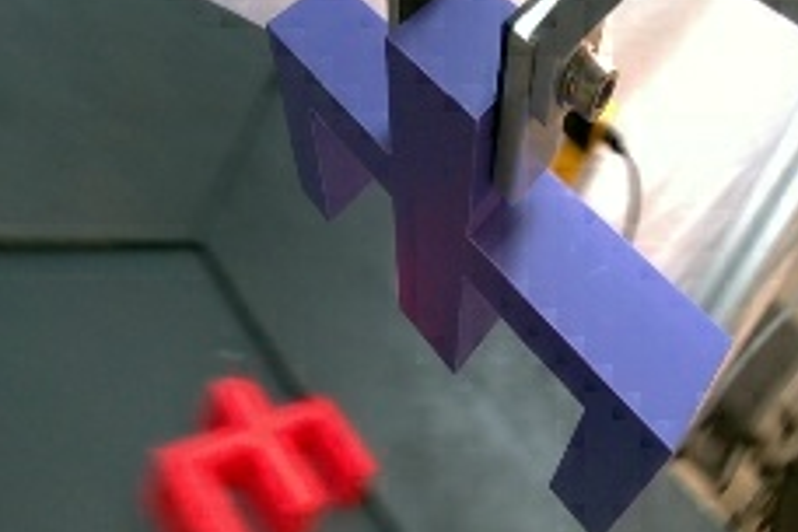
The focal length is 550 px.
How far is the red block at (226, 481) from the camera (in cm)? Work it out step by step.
Physical size ~ 15.4 cm
Opposite edges: (159, 526), (333, 410)
Size in the image = sqrt((333 - 159)**2 + (526 - 410)**2) = 209 px
Depth = focal length * physical size / size in the image = 550 * 15.4 / 209 = 40.5 cm
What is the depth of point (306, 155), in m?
0.213
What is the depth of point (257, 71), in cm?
66.3
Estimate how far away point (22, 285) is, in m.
0.408
